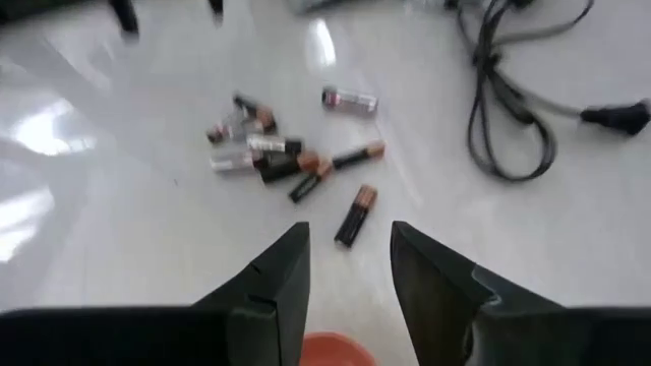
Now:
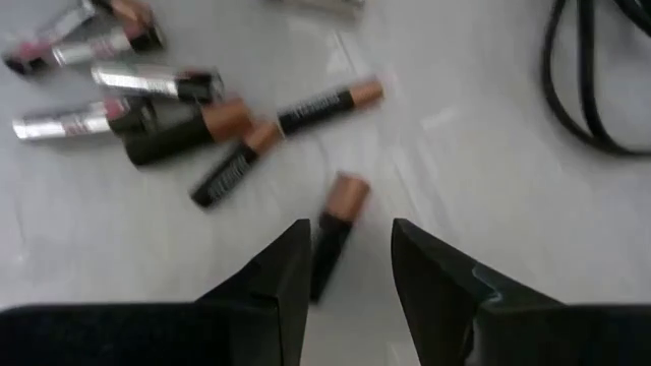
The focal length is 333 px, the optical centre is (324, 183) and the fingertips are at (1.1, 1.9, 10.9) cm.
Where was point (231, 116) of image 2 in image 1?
[311, 159]
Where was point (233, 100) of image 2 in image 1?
[311, 152]
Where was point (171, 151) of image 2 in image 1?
[280, 176]
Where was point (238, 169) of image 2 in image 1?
[312, 183]
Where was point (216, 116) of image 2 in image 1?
[303, 158]
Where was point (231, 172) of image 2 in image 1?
[308, 185]
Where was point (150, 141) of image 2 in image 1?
[270, 171]
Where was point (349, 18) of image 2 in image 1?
[370, 117]
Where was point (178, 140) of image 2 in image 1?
[283, 170]
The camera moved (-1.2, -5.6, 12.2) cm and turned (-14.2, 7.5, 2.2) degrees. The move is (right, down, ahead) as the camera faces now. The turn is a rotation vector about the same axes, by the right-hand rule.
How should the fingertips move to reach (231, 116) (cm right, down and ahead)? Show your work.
In image 1: (311, 159)
Lens distortion: small
With the camera's turn undone = (311, 159) rotated by (14.2, -7.5, -2.2) degrees = (262, 73)
Shift in y = 73 − 116 = -43 px
Pixels from centre = 73 − 183 = -110 px
Depth = (focal length × move down − pixels from centre × move ahead) / shift = (333 × (-5.6) − (-110) × 12.2) / (-43) = (-1864.8 − (-1342)) / (-43) = -522.8 / (-43) = 12.2 cm
Right of the camera = (x − centre x) × depth / focal length = (231 − 324) × 12.2 / 333 = -3.4 cm
Down from the camera = (y − centre y) × depth / focal length = (116 − 183) × 12.2 / 333 = -2.5 cm
Offset = (right, down, depth) − fingertips = (-3.4, -2.5, 12.2) − (1.1, 1.9, 10.9) = (-4.5, -4.4, 1.3) cm
Is that point where the fingertips would close? no
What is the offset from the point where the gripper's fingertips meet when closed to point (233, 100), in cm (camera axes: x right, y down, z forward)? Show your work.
In image 1: (311, 152)
Lens distortion: small
With the camera's turn undone = (311, 152) rotated by (14.2, -7.5, -2.2) degrees = (262, 65)
Shift in y = 65 − 100 = -35 px
Pixels from centre = 65 − 183 = -118 px
Depth = (focal length × move down − pixels from centre × move ahead) / shift = (333 × (-5.6) − (-118) × 12.2) / (-35) = (-1864.8 − (-1439.6)) / (-35) = -425.2 / (-35) = 12.1 cm
Right of the camera = (x − centre x) × depth / focal length = (233 − 324) × 12.1 / 333 = -3.3 cm
Down from the camera = (y − centre y) × depth / focal length = (100 − 183) × 12.1 / 333 = -3.0 cm
Offset = (right, down, depth) − fingertips = (-3.3, -3.0, 12.1) − (1.1, 1.9, 10.9) = (-4.4, -4.9, 1.2) cm
Is that point where the fingertips would close? no
